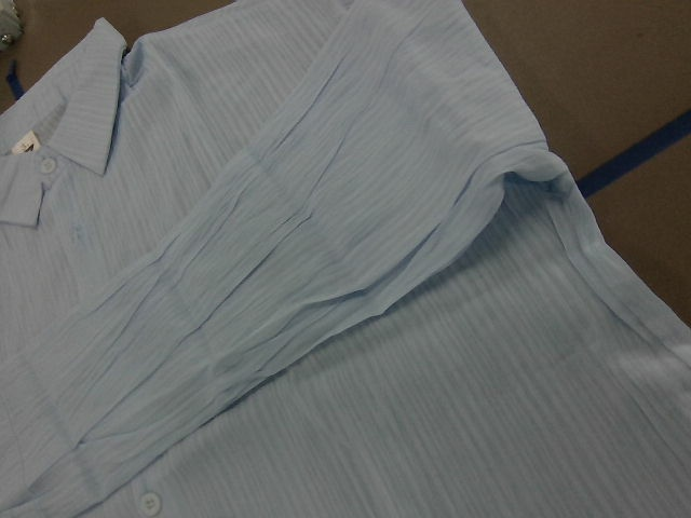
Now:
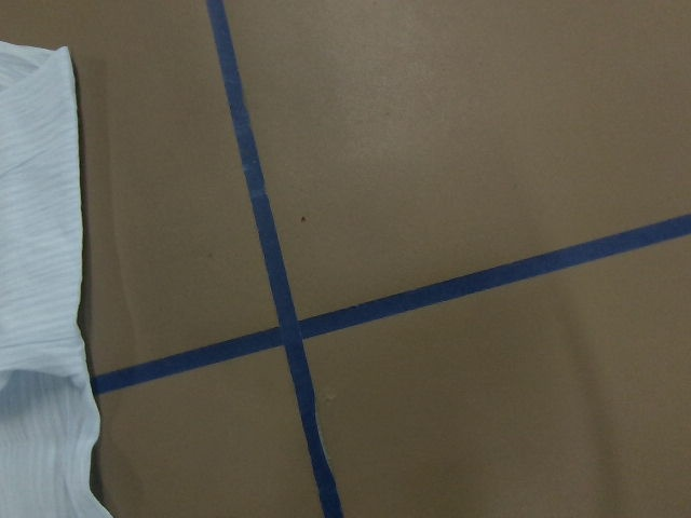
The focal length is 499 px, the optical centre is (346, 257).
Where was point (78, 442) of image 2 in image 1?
[583, 251]
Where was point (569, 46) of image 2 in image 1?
out of view
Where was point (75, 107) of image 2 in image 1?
out of view
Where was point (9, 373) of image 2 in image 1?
[502, 180]
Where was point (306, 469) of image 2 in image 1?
out of view
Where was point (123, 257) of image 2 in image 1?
[546, 73]
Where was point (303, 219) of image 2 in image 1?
out of view
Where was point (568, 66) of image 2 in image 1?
out of view
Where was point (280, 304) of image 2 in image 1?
out of view
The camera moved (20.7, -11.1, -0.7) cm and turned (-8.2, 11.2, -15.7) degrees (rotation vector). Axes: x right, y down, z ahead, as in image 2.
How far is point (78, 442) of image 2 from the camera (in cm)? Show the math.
In image 1: (583, 251)
Lens distortion: small
Corrected for the turn = (583, 251) rotated by (8.2, -11.2, 15.7) degrees = (477, 230)
Parallax in x = 477 - 78 = 399 px
Pixels from centre = 477 - 346 = 131 px
Depth = (focal length * move right - pixels from centre * move ahead) / parallax = (499 * 20.7 - 131 * (-0.7)) / 399 = (10329.3 - (-91.7)) / 399 = 10421 / 399 = 26.1 cm
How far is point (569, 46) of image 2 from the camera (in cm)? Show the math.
In image 1: out of view, so can't triangulate
Depth ~ 27.0 cm
